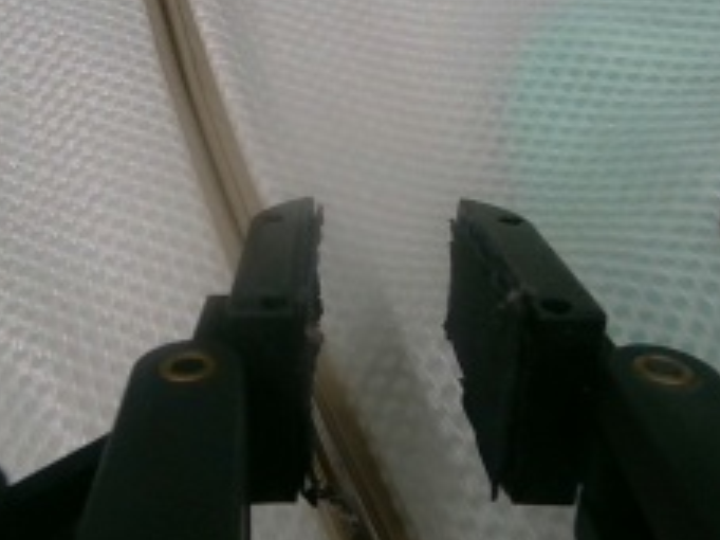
Query: What's the z-distance of the zipper at [195, 119] from the camera? Reply in plain English.
Result: The distance between the camera and the zipper at [195, 119] comes out to 159 mm.
Query: Give me the range from the camera to pixel [499, 198]. Reply in plain English.
Result: The z-distance from the camera to pixel [499, 198] is 156 mm.
Query: what's the real distance pixel [639, 189] to the zipper at [195, 119]
Reply in plain English.
Result: A straight line from pixel [639, 189] to the zipper at [195, 119] would be 101 mm long.
Query: Pixel [226, 128] is how far from the camera? Reply in plain English.
Result: In camera coordinates, pixel [226, 128] has a depth of 159 mm.
Query: Let me know the depth of pixel [204, 258]. Reply in plain English.
Result: From the lens, pixel [204, 258] is about 144 mm away.
Query: Kindly provide the distance between pixel [245, 189] and pixel [30, 119]. Reply in plain English.
Result: Taking depth into account, pixel [245, 189] and pixel [30, 119] are 55 mm apart.
